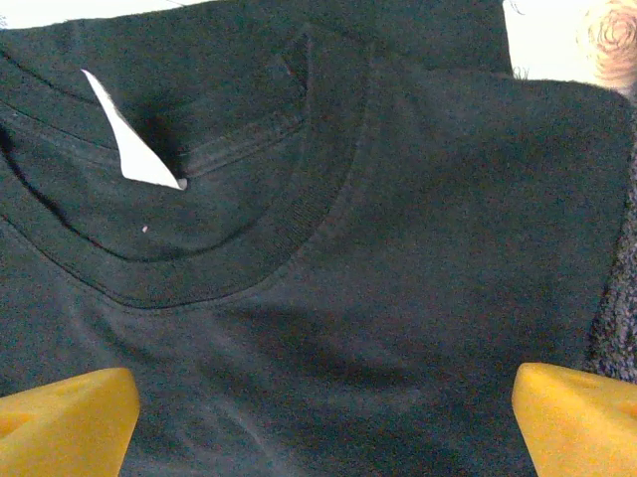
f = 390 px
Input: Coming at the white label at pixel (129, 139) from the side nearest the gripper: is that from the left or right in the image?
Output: right
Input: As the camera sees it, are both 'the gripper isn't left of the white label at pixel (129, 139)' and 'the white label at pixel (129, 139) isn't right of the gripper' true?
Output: yes
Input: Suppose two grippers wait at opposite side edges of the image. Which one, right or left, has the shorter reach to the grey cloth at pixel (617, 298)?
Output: right
